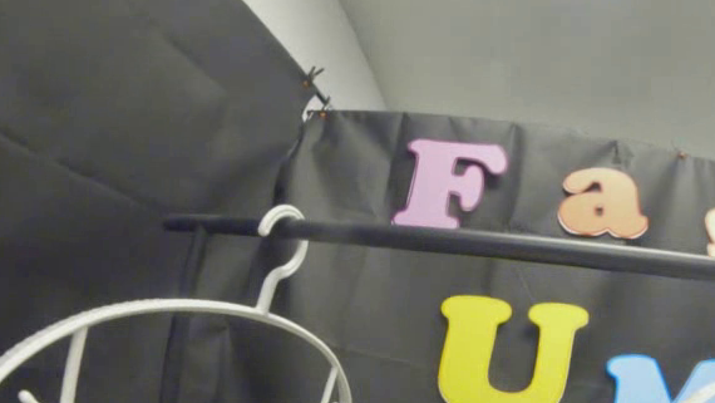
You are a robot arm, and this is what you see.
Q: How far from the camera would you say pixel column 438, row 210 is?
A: 109.8 centimeters
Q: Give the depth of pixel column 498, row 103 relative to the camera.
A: 279.5 centimeters
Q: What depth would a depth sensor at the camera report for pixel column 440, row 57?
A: 265.7 centimeters
